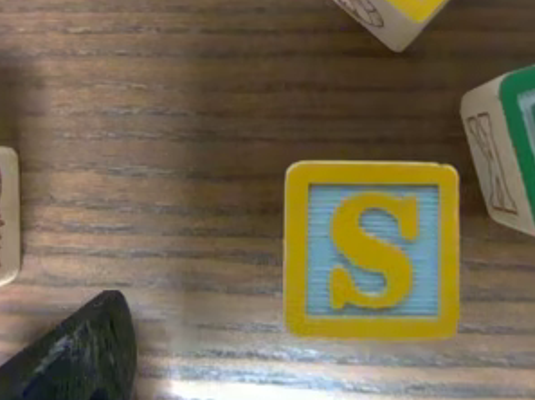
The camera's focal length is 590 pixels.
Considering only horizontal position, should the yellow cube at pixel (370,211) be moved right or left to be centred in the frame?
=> left
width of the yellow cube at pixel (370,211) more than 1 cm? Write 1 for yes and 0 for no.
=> 1
